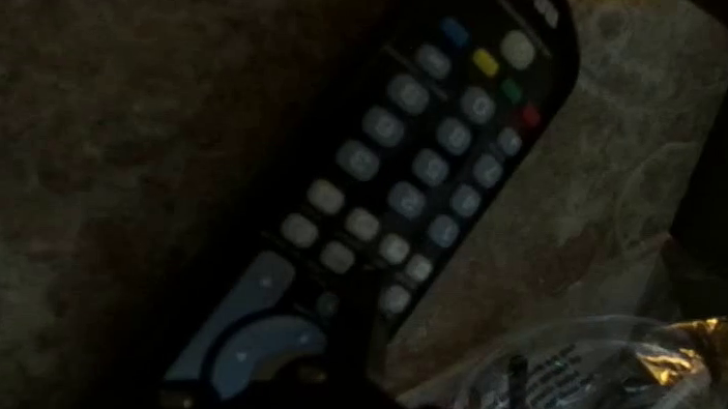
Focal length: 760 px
(1) Compute the depth of the surface at (x=261, y=138) in camera coordinates. Answer in a sentence.
Solution: The camera is 168 mm from the surface at (x=261, y=138).
(2) Compute the depth of the surface at (x=68, y=206) in camera coordinates. Answer in a sentence.
Solution: The camera is 151 mm from the surface at (x=68, y=206).
(3) Compute the depth of the black remote control at pixel (x=430, y=165) in camera coordinates. Answer in a sentence.
Solution: The camera is 164 mm from the black remote control at pixel (x=430, y=165).
(4) Compute the depth of the surface at (x=664, y=311) in camera coordinates. Answer in a sentence.
Solution: The camera is 286 mm from the surface at (x=664, y=311).
(5) Compute the depth of the surface at (x=115, y=105) in camera coordinates. Answer in a sentence.
Solution: The camera is 148 mm from the surface at (x=115, y=105).
(6) Compute the depth of the surface at (x=500, y=322) in camera coordinates. Answer in a sentence.
Solution: The camera is 247 mm from the surface at (x=500, y=322).
(7) Estimate depth: the surface at (x=249, y=278). Tell me briefly.
Solution: 158 mm.
(8) Estimate the distance that separates the surface at (x=115, y=105) and the surface at (x=500, y=322). Tell me briefly.
Solution: About 146 mm.
